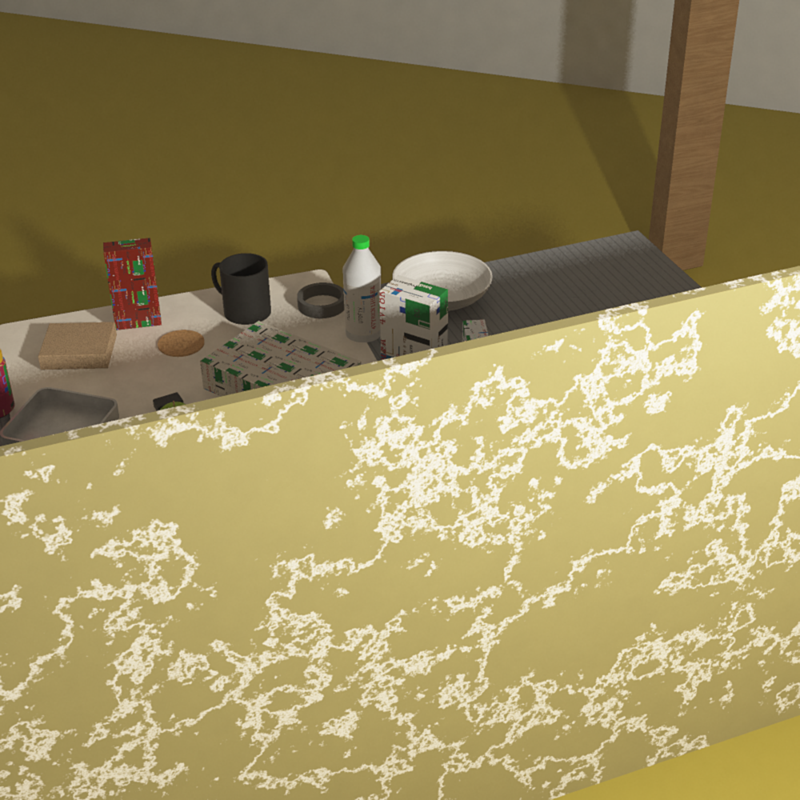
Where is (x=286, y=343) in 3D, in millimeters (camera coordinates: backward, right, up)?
(-2378, -200, 99)

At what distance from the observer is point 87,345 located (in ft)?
7.99

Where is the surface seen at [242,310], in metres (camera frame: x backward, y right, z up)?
(-2.524, -0.294, 0.166)

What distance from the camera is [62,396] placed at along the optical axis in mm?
2332

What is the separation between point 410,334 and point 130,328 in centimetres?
55.4

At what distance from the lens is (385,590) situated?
1994mm

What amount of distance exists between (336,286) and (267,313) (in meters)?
0.15

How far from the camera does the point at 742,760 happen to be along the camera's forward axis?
2517mm

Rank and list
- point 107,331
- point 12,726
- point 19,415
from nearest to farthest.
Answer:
point 12,726
point 19,415
point 107,331

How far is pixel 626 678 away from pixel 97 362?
108.1cm

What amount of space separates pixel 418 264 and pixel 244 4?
3108 millimetres

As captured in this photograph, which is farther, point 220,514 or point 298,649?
point 298,649

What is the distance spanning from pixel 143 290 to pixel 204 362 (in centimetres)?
25.0

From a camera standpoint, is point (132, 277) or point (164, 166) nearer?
point (132, 277)

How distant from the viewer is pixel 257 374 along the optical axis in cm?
230.1

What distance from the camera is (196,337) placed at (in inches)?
98.48

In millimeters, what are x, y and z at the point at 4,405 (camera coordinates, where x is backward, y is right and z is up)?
(-2295, -670, -9)

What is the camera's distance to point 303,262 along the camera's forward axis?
4.04 m

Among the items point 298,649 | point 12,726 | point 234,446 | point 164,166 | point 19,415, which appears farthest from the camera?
point 164,166

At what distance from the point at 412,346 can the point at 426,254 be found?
1.164ft

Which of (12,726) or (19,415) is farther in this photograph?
(19,415)

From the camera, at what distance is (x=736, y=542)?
223.8cm

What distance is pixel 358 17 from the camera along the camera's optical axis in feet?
17.24
